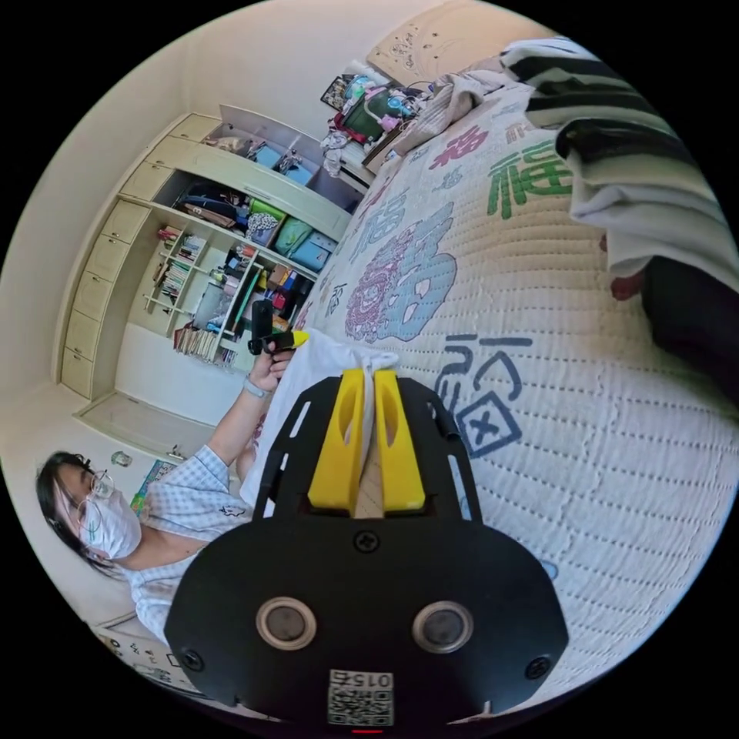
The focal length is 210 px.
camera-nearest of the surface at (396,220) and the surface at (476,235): the surface at (476,235)
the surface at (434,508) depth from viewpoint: 5.6 centimeters
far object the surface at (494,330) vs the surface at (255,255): the surface at (255,255)
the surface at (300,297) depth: 211.6 centimeters
